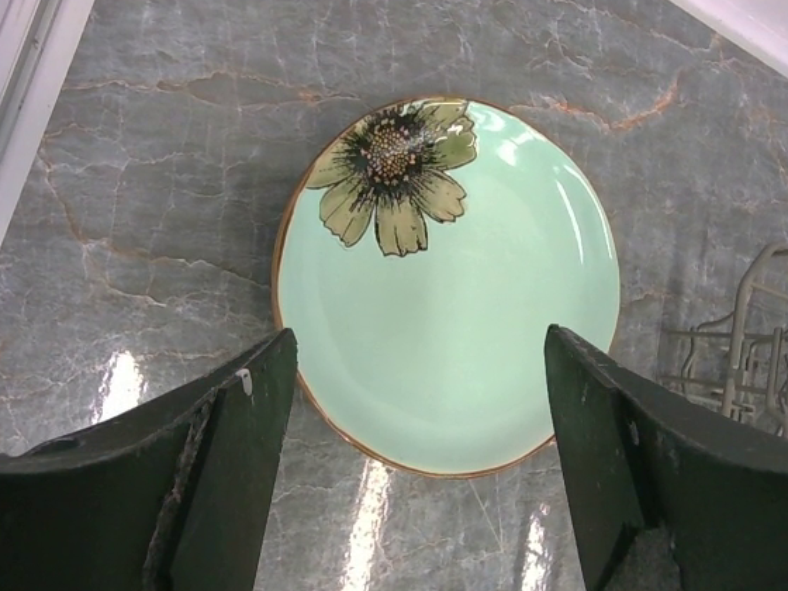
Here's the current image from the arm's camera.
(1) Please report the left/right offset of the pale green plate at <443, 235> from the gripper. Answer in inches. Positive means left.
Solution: -0.5
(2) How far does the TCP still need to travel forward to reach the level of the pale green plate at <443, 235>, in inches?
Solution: 5.0
